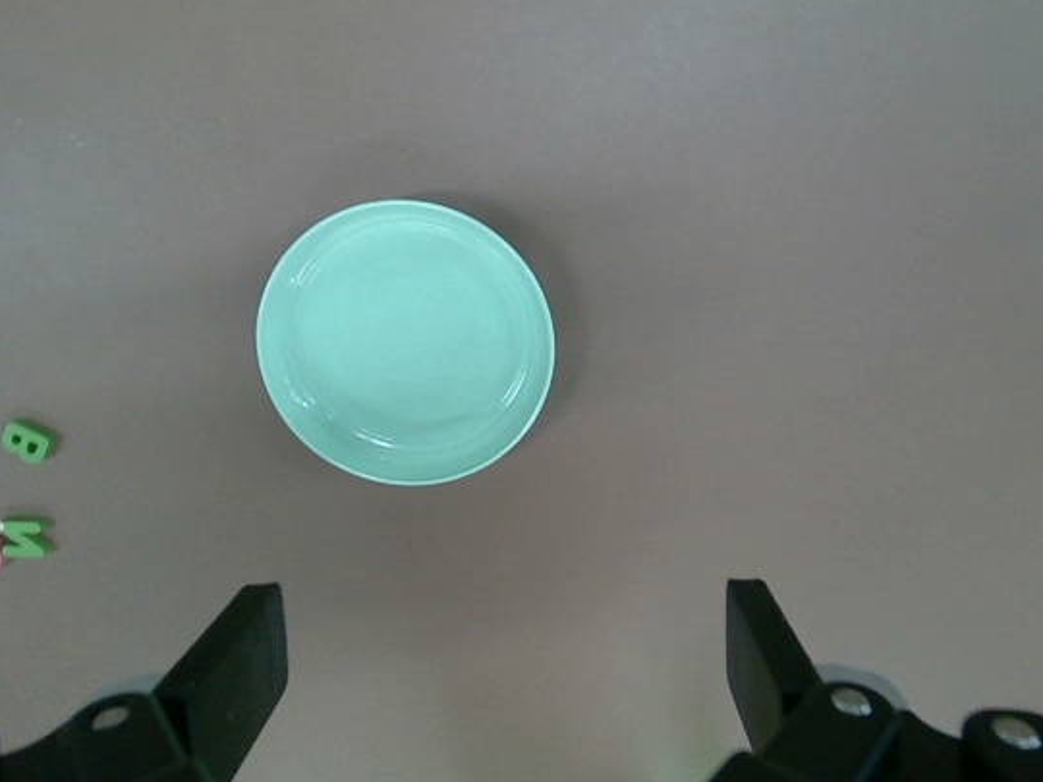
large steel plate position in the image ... not in view
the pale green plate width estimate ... 19.8 centimetres
